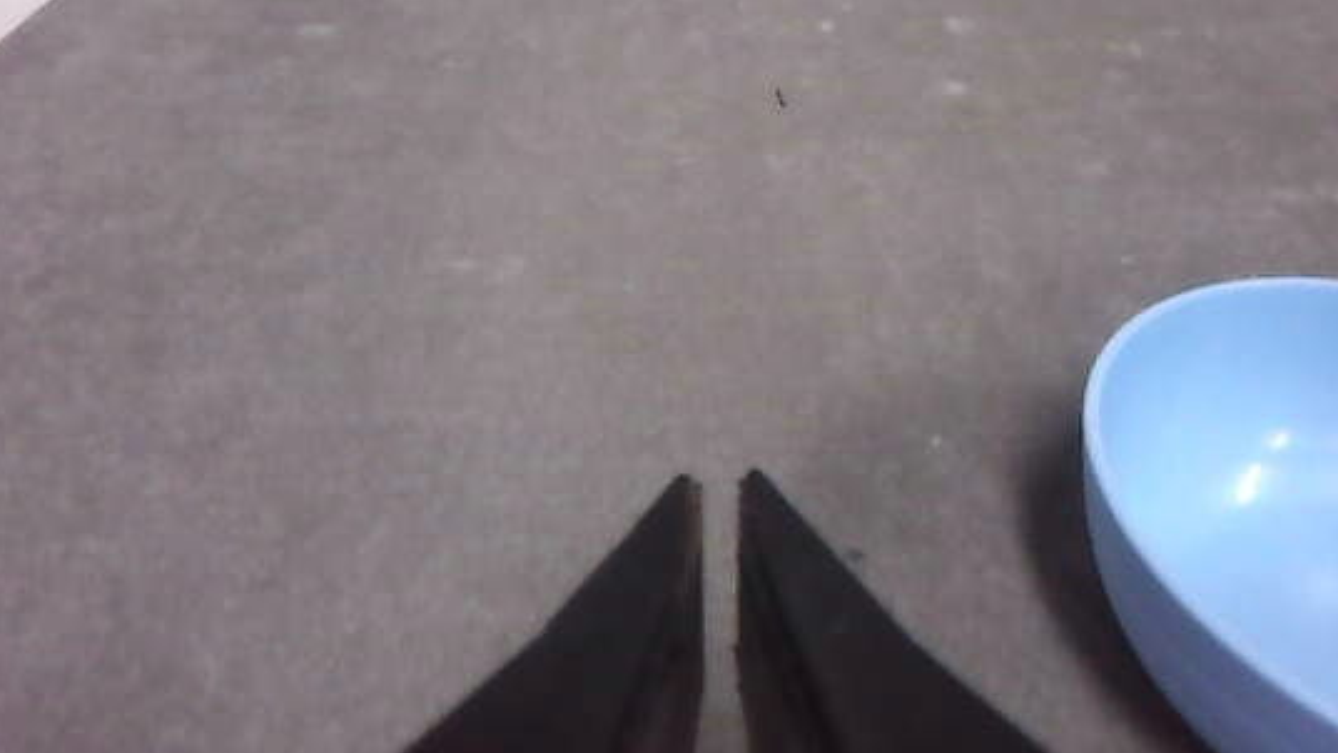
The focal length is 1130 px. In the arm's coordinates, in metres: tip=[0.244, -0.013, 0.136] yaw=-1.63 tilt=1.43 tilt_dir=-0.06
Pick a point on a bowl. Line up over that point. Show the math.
Bowl: pixel (1314, 519)
Where the gripper would land: below the image
Gap right in the image ≈ 0.142 m
Gap up in the image ≈ 0.114 m
Image right, in the arm's axes = (cos(yaw), sin(yaw)) = (cos(-1.63), sin(-1.63)) = (-0.059, -0.998)
Image up, in the arm's axes = (-sin(yaw), cos(yaw)) = (0.998, -0.059)
Move = gap right * image right + gap up * image up = 0.142 * (-0.059, -0.998) + 0.114 * (0.998, -0.059) = (0.105, -0.148) m
Goal = tip + move = (0.244, -0.013) + (0.105, -0.148) = (0.349, -0.161) m
Distance to move = sqrt(0.105^2 + (-0.148)^2) = 0.181 m
Lined up to begin with (within 0.02 m)? 0.181 >= 0.02, so no
